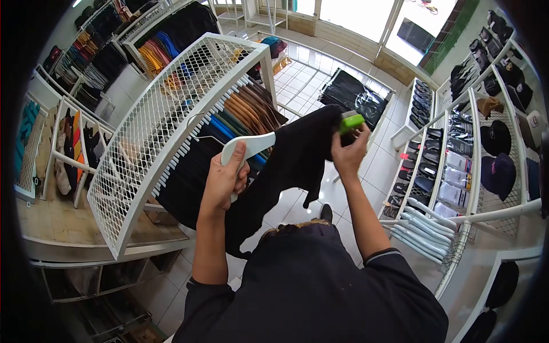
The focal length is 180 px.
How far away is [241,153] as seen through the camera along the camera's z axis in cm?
29.5

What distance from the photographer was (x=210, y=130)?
67.3cm

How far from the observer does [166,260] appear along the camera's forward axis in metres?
1.12

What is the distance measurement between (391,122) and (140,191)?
81.56 inches

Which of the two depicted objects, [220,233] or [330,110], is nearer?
[220,233]

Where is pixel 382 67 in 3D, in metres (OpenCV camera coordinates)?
(1.296, -1.363, 1.770)

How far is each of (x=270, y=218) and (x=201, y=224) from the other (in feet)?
3.86

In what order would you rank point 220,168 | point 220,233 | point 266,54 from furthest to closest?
point 266,54 > point 220,233 > point 220,168

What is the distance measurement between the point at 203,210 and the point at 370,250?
14.77 inches

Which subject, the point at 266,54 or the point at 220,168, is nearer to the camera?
the point at 220,168

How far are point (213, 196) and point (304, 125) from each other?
8.88 inches

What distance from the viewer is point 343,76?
3.462 feet

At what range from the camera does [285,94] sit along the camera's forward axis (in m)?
1.18

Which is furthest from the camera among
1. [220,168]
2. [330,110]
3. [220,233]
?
[330,110]

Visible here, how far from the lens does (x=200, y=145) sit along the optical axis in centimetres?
64.9

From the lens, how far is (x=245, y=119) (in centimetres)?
73.4

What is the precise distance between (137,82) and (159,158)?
122.15 inches

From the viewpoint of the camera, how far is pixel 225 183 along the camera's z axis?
0.923ft

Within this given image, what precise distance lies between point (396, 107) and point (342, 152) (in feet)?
6.17

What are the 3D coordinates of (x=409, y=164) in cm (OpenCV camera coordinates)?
(99.7, -4.6, 114.9)

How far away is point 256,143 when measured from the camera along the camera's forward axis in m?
0.31

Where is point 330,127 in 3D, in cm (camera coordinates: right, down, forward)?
(11.1, -10.5, 41.2)
